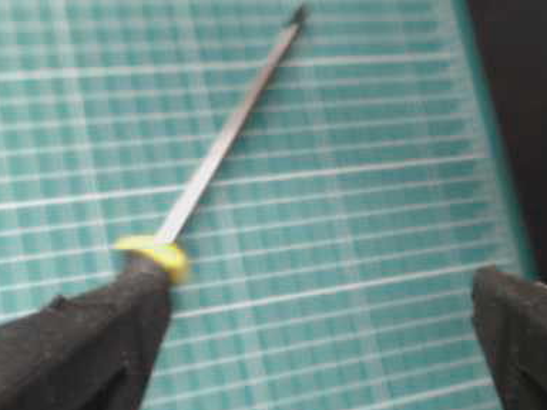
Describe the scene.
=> A screwdriver with a thin metal shaft and a partly yellow handle lies diagonally on a green mat marked with pale grid lines. Dark gripper fingers show at the lower corners, one of them partly covering the handle. A dark area lies beyond the mat's edge at the upper right.
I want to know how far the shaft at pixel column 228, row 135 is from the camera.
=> approximately 0.351 m
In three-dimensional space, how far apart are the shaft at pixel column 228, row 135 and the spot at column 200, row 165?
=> approximately 0.016 m
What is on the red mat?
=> The mat is green; a screwdriver is on it.
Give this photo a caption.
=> A screwdriver with a dark tip lies on a green gridded mat.
